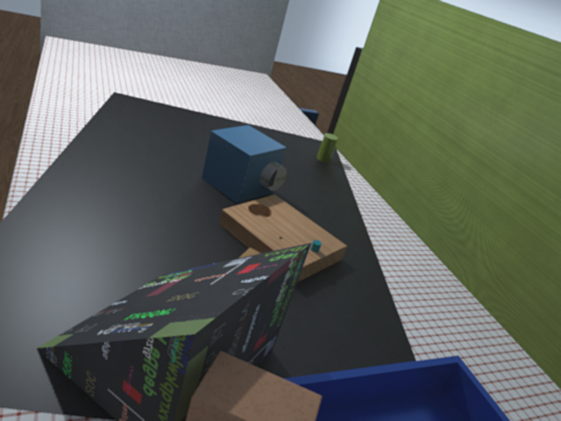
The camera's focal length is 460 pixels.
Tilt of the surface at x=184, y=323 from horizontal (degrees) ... 42°
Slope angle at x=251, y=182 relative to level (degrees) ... 90°
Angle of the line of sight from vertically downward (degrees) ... 61°
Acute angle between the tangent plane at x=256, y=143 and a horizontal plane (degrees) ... 0°
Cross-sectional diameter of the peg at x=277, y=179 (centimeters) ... 3.6 centimeters
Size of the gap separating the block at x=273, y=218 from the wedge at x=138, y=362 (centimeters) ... 9.4 centimeters
